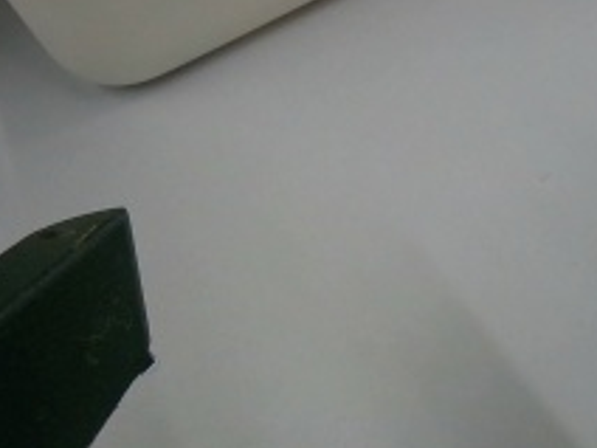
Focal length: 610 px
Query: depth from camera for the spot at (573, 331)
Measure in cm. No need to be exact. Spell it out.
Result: sixteen centimetres
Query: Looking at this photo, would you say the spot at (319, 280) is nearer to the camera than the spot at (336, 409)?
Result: no
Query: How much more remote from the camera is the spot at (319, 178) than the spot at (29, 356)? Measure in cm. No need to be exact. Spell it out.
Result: fourteen centimetres
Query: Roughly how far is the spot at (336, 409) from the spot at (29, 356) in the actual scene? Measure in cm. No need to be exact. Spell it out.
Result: eleven centimetres
